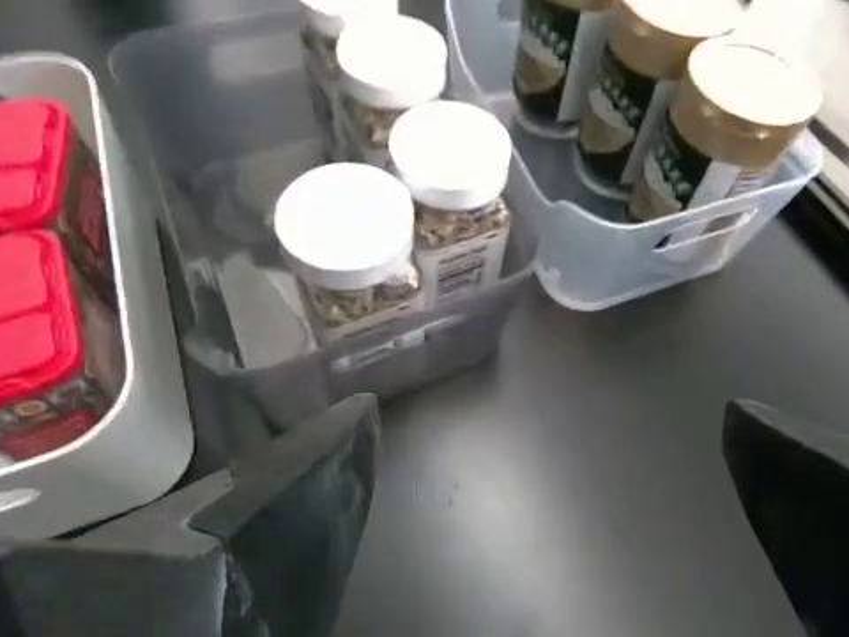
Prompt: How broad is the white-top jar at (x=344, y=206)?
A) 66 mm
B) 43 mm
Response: B) 43 mm

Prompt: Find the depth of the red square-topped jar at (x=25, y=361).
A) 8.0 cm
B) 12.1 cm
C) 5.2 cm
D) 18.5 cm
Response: D) 18.5 cm

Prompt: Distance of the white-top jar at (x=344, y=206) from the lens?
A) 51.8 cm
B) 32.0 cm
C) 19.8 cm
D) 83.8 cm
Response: C) 19.8 cm

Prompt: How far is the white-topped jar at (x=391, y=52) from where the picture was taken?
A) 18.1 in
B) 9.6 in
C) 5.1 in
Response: B) 9.6 in

